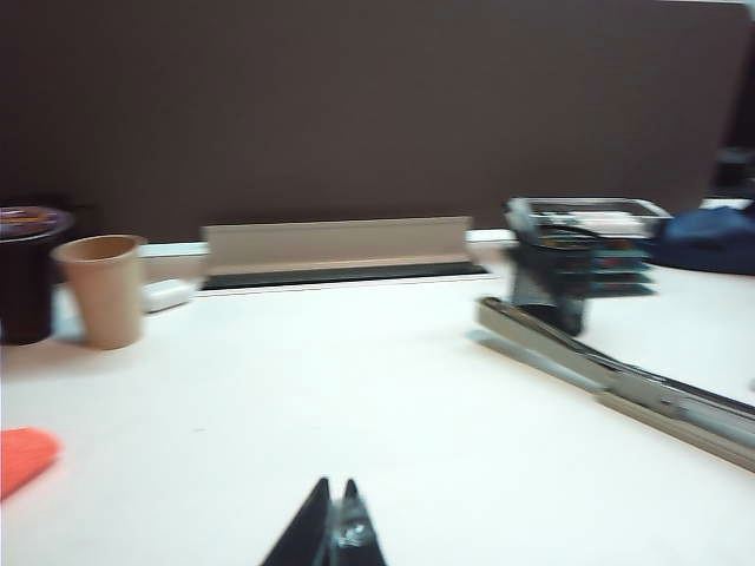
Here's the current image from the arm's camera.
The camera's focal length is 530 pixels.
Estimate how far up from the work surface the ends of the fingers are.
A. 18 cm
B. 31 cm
A
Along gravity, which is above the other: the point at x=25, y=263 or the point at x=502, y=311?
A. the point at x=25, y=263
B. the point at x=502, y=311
A
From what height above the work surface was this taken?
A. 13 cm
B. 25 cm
B
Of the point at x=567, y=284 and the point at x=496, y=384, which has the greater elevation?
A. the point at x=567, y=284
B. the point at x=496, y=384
A
